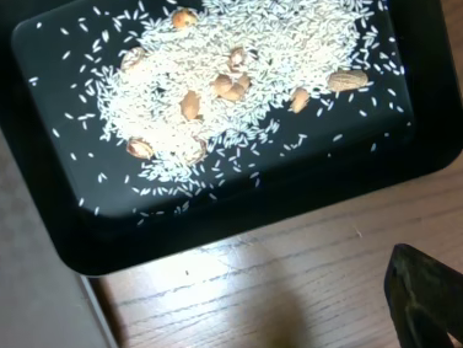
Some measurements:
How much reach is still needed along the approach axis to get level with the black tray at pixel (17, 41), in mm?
About 204 mm
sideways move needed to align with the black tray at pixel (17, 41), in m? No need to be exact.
0.12 m left
